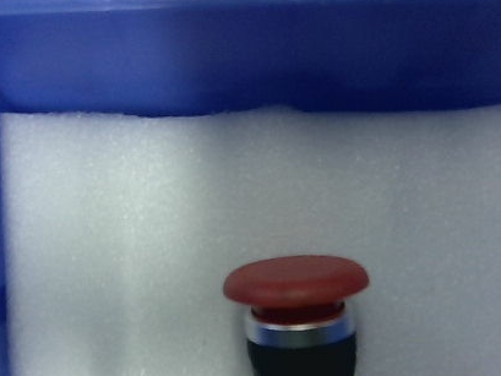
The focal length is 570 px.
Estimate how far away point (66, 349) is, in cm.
17.5
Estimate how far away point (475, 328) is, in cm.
17.2
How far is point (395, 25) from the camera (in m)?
0.141
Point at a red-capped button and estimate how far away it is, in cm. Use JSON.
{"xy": [311, 284], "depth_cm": 14.0}
